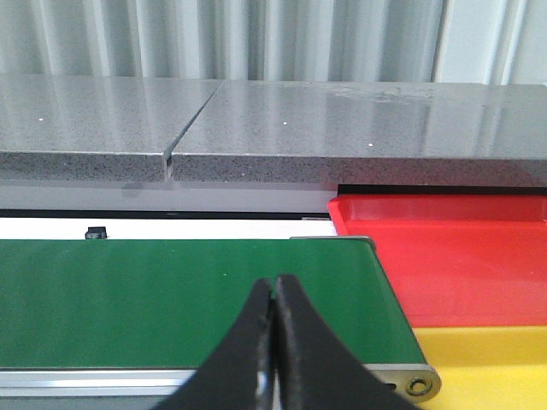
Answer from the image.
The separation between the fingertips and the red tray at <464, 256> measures 42.2 centimetres.
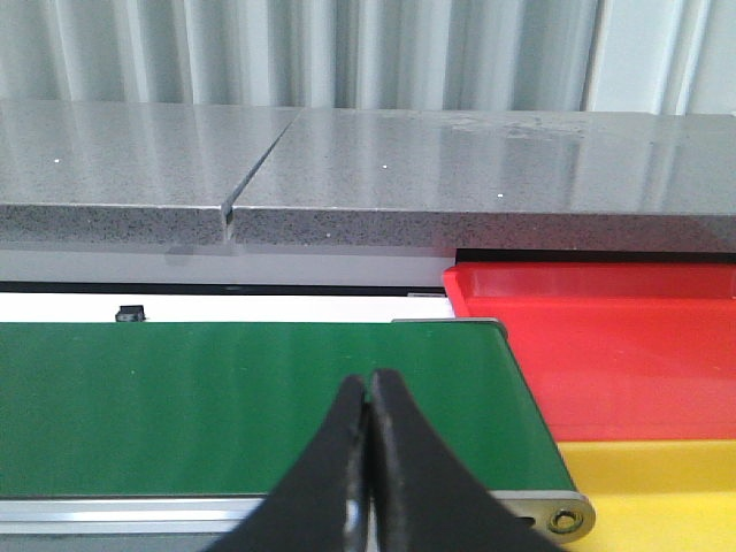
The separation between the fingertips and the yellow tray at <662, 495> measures 28.3 centimetres.
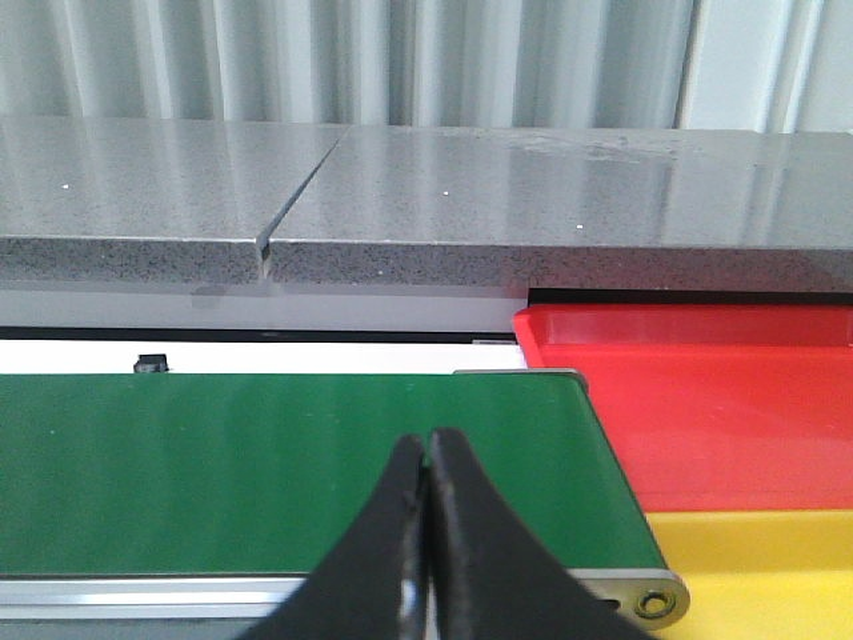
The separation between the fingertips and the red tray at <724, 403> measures 42.0 centimetres.
